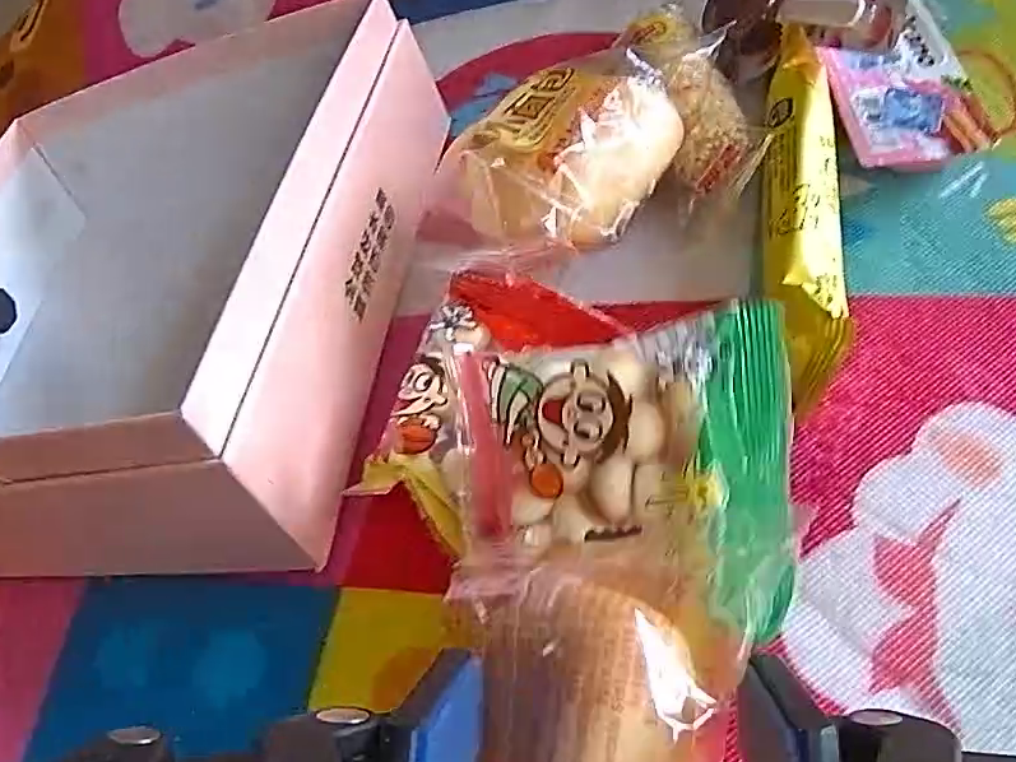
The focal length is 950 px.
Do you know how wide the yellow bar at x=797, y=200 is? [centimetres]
2.2

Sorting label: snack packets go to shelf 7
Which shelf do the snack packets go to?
Shelf 7

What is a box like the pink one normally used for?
It is normally used for holding or storing things.

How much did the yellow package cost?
Can't tell from the photo

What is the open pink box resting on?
A colorful patterned mat

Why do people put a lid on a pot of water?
A lid keeps the heat in so the water boils faster.

